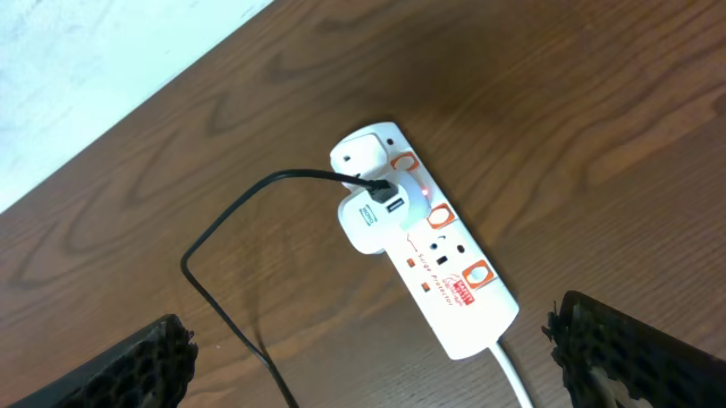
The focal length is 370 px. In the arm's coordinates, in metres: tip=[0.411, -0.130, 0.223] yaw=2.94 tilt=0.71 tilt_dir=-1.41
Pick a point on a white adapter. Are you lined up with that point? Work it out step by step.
White adapter: pixel (412, 227)
Spot straight below the gripper: (437, 305)
Gap right in the image ≈ -0.015 m
Gap up in the image ≈ 0.058 m
Image right, in the arm's axes = (cos(yaw), sin(yaw)) = (cos(2.94), sin(2.94)) = (-0.980, 0.200)
Image up, in the arm's axes = (-sin(yaw), cos(yaw)) = (-0.200, -0.980)
Move = gap right × image right + gap up × image up = -0.015 × (-0.980, 0.200) + 0.058 × (-0.200, -0.980) = (0.003, -0.060) m
New position = tip + move = (0.411, -0.130) + (0.003, -0.060) = (0.414, -0.190) m
Length of the move = √(0.003² + (-0.060)²) = 0.060 m
Lined up (within 0.02 m)? 0.060 ≥ 0.02, so no
